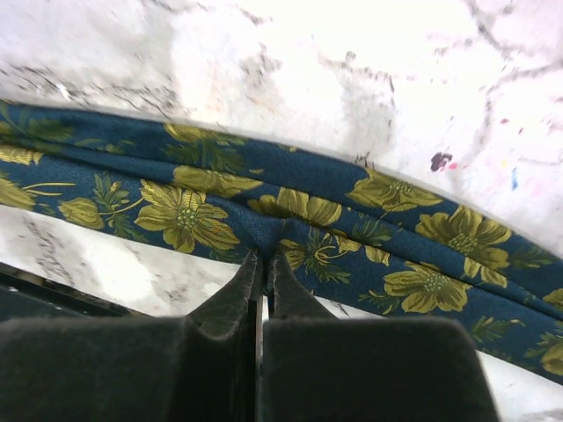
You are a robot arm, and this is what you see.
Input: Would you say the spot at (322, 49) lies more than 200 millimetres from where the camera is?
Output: No
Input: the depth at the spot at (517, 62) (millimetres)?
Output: Maybe 136 millimetres.
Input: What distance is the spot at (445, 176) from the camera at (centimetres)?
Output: About 15 centimetres.
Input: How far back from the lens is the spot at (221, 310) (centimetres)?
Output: Its depth is about 8 centimetres.
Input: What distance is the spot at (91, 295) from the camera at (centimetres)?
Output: About 19 centimetres.
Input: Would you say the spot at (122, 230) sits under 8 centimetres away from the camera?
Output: No
